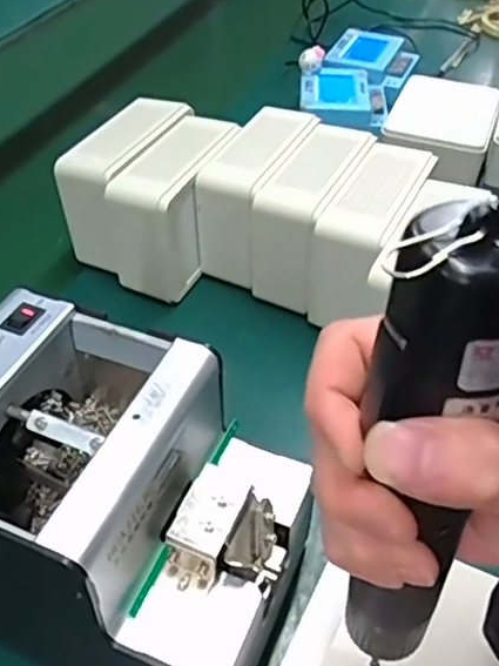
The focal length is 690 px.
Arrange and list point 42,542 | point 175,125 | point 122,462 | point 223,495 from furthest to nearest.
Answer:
point 175,125 → point 223,495 → point 122,462 → point 42,542

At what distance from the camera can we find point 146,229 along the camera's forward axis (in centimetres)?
52.4

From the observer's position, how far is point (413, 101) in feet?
2.525

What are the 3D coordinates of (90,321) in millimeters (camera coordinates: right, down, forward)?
(-83, -6, 356)

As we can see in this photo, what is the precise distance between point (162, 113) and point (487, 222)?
479 mm

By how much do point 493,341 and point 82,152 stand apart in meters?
0.451

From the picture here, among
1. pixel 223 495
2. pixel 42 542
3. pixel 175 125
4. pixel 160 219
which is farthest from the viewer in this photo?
pixel 175 125

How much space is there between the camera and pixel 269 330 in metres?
0.550

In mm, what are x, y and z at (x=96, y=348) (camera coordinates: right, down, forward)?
(-81, 8, 364)

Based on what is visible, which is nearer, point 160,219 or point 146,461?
point 146,461

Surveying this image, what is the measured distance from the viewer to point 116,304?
583 millimetres

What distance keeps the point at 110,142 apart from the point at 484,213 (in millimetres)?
448

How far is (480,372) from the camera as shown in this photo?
17.2 centimetres

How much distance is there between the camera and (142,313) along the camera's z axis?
1.877 feet

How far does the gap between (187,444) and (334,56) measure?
0.629 meters

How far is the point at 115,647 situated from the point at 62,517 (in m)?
0.071

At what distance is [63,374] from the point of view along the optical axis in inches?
14.64

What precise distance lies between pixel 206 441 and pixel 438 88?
21.97 inches

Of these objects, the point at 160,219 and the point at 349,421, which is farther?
the point at 160,219

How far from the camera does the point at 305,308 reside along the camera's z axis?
55.0 cm

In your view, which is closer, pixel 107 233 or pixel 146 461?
pixel 146 461

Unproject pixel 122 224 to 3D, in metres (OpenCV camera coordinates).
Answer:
(-0.099, -0.084, 0.530)

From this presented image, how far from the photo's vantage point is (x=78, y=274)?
0.609 metres
